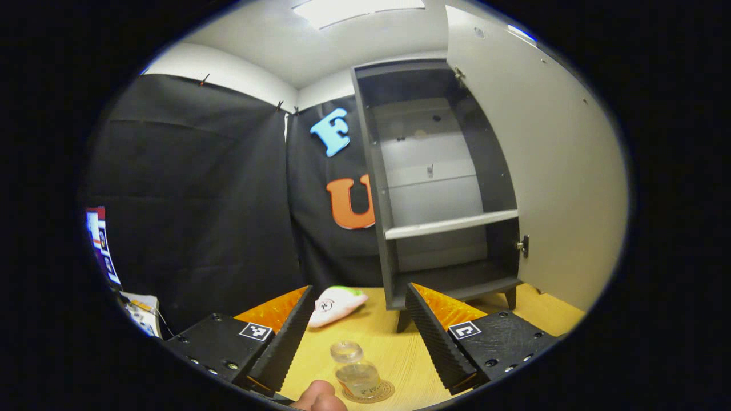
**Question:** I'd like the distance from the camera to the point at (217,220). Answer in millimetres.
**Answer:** 626 mm

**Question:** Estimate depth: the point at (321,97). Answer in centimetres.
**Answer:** 141.8 cm

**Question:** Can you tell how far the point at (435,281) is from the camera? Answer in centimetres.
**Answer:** 45.4 cm

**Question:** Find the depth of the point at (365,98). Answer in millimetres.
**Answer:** 492 mm

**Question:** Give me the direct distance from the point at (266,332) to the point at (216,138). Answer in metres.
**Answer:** 0.992 m

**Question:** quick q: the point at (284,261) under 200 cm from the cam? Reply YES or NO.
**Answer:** YES

